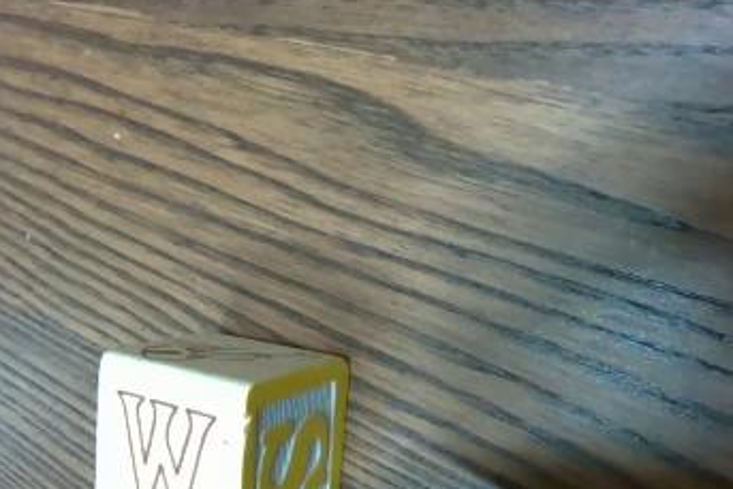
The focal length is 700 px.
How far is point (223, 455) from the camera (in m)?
0.10
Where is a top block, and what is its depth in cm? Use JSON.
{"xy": [221, 419], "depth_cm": 10.0}
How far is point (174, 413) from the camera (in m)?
0.10
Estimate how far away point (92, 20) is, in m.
0.15
